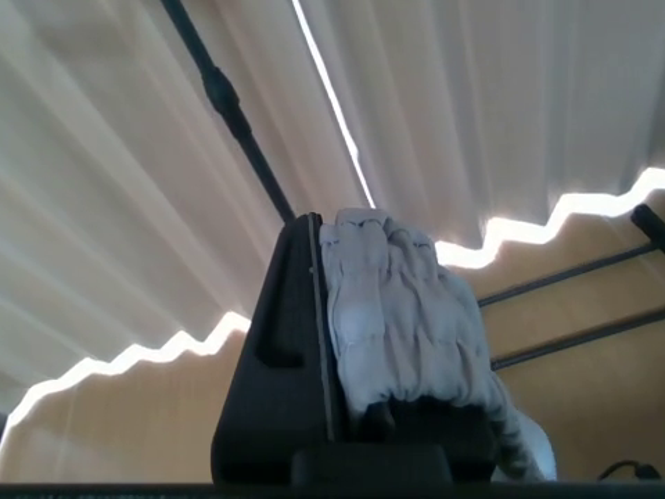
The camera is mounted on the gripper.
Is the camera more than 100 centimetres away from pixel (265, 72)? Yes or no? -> no
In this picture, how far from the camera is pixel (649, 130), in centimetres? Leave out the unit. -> 111.3
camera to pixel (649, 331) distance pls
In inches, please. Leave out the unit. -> 42.1
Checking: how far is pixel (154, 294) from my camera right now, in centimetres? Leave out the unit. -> 124.0
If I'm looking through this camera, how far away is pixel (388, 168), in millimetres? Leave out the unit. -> 1067
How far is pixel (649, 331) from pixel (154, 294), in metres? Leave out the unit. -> 1.213
